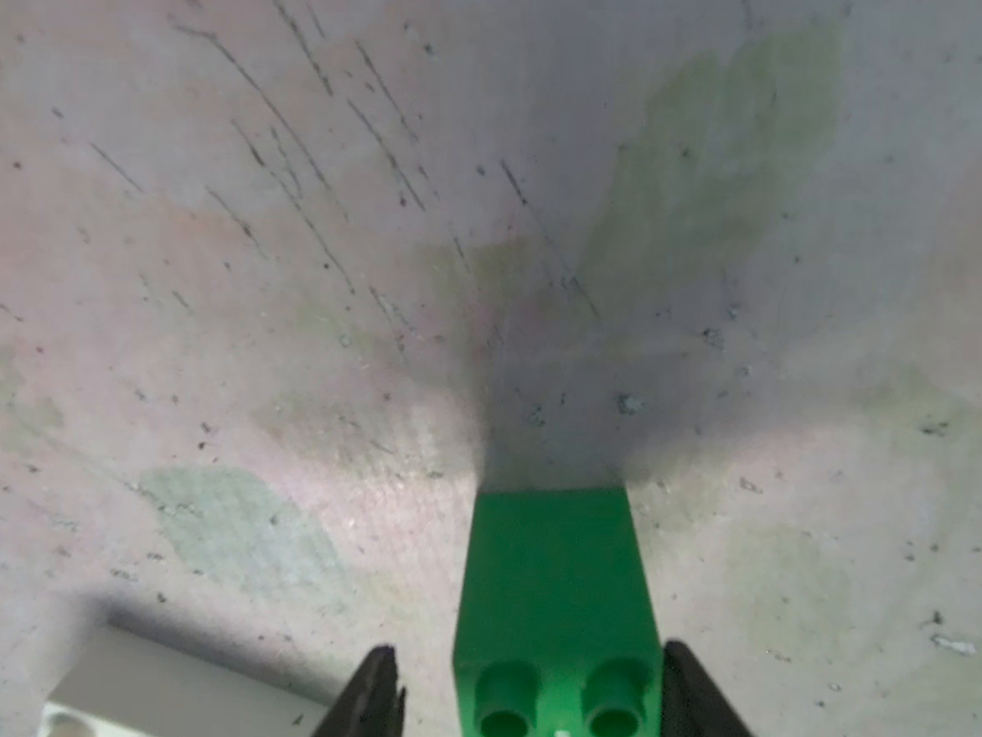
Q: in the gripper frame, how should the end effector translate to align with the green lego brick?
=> 0.6 cm right; 1.3 cm up
